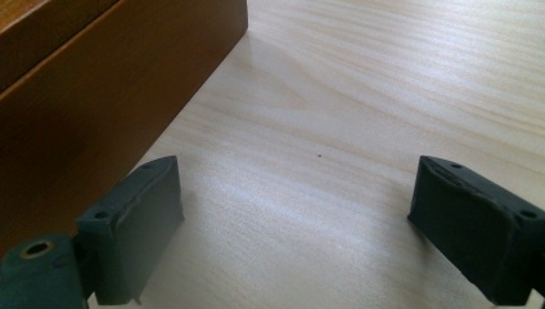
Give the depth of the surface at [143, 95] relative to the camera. 0.114 meters
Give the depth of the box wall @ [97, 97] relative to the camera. 0.094 meters
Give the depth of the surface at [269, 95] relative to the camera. 0.146 meters
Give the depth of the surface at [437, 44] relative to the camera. 0.161 meters
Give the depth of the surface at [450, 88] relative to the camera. 0.145 meters
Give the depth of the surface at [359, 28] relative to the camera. 0.170 meters
